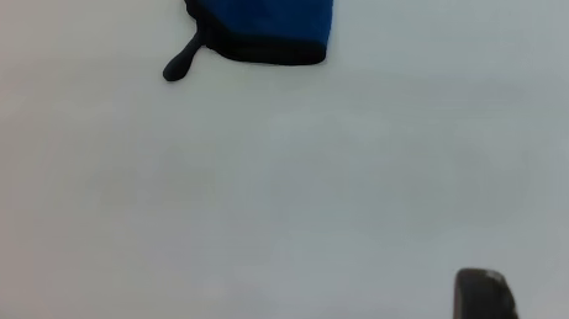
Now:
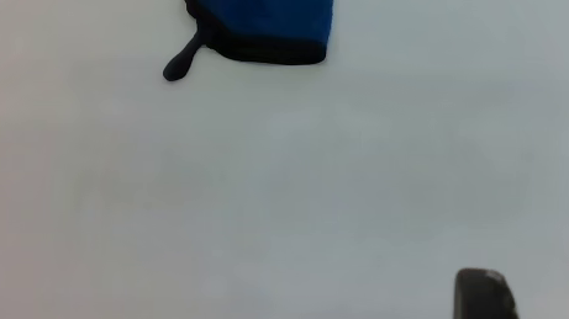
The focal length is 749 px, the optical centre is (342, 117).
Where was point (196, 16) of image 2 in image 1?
[196, 17]
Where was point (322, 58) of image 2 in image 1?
[323, 58]
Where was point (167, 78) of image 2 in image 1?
[166, 78]
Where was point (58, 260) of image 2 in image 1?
[58, 260]
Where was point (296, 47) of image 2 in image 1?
[297, 47]
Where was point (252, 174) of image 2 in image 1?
[252, 174]
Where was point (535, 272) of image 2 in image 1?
[534, 272]
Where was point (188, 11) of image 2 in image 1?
[188, 12]
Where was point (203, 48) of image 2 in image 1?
[202, 49]
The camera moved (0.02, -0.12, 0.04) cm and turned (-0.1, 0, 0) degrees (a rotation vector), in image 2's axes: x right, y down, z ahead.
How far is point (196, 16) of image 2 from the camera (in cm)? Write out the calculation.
In image 1: (196, 17)
Lens distortion: small
Without the rotation = (196, 17) rotated by (0.1, 0, 0) degrees = (196, 16)
Shift in x = 196 − 196 = 0 px, too small to triangulate
Depth ≈ 55.2 cm
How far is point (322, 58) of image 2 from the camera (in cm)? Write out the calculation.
In image 1: (323, 58)
Lens distortion: small
Without the rotation = (323, 58) rotated by (0.1, 0, 0) degrees = (323, 57)
Shift in x = 323 − 322 = 1 px, too small to triangulate
Depth ≈ 54.0 cm
